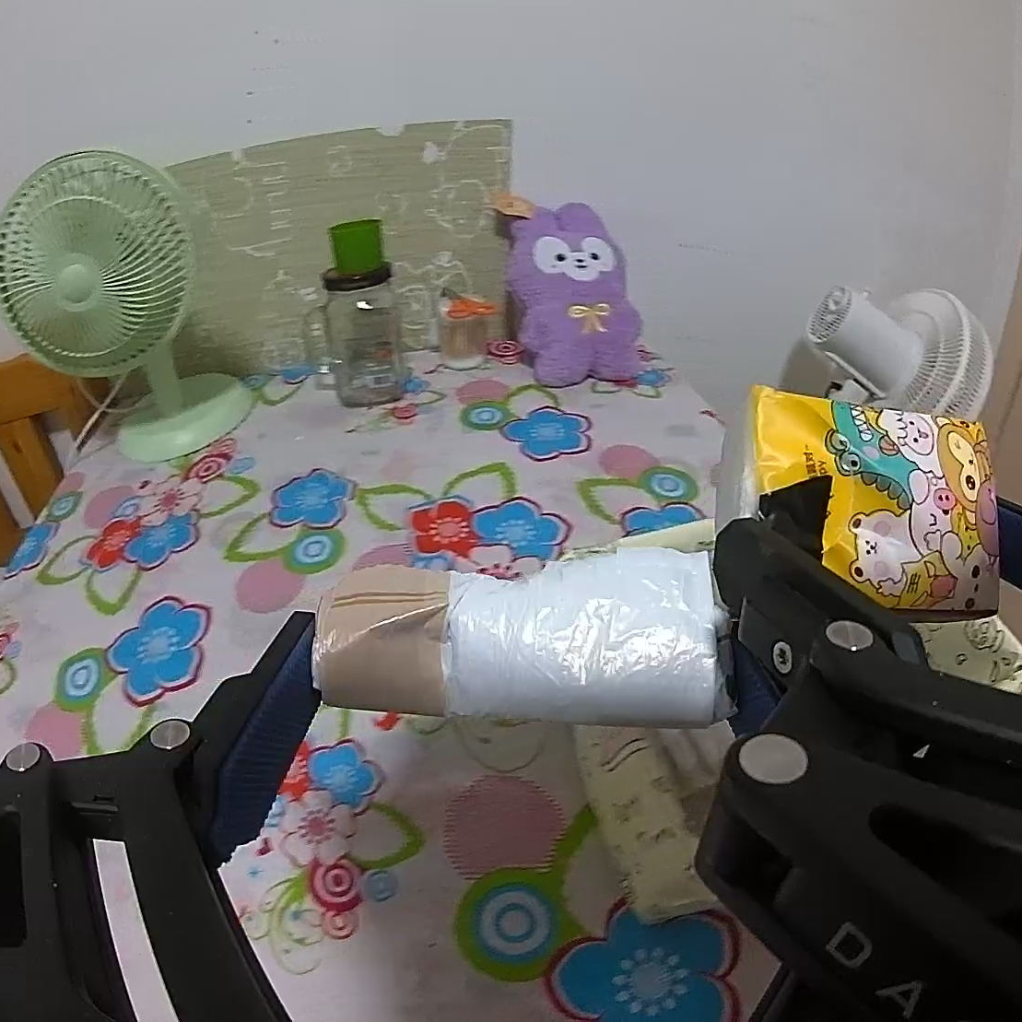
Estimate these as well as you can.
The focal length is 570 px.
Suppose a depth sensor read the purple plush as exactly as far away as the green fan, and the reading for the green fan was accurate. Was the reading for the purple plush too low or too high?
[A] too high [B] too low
B
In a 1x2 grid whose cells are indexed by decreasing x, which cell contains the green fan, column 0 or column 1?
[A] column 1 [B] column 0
A
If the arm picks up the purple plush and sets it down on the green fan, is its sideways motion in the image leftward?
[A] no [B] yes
B
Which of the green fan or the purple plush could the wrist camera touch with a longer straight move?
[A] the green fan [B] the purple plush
B
